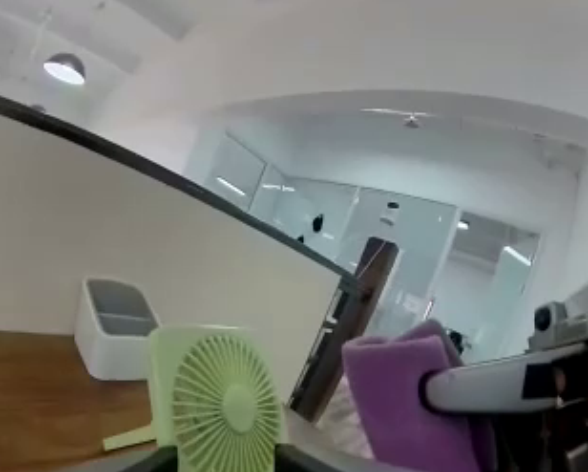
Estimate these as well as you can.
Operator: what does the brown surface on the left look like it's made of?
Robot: wood
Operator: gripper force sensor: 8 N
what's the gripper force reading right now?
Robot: 8 N
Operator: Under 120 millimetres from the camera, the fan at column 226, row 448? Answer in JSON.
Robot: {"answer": false}
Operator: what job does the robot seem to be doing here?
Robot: it seems to be handling or tidying a few items on a tabletop.
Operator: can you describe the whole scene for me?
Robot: it's a tilted view of a bright white office-like room with glass partitions and hanging lights. in front there's a wooden surface with a white container and a light green fan, next to a pale divider. on the right, a robot arm is by a folded purple cloth.
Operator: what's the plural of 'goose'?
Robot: geese
